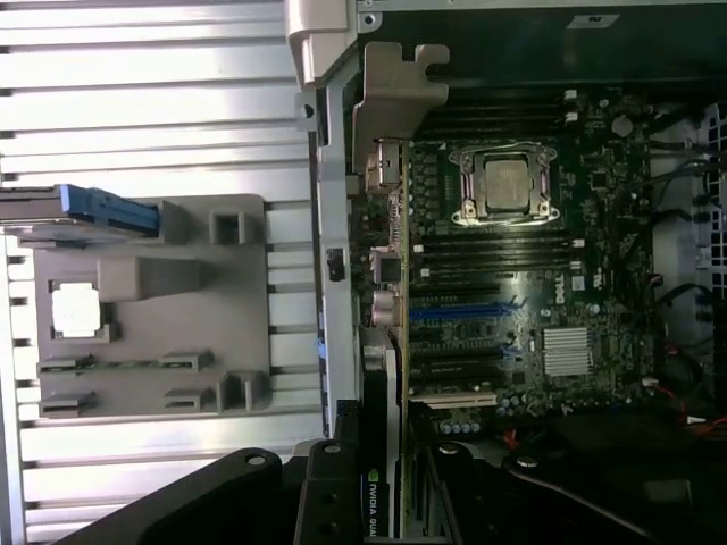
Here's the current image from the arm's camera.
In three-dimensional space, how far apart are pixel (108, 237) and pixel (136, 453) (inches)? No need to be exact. 8 inches
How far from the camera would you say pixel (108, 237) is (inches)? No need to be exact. 15 inches
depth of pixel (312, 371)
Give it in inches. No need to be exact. 17 inches
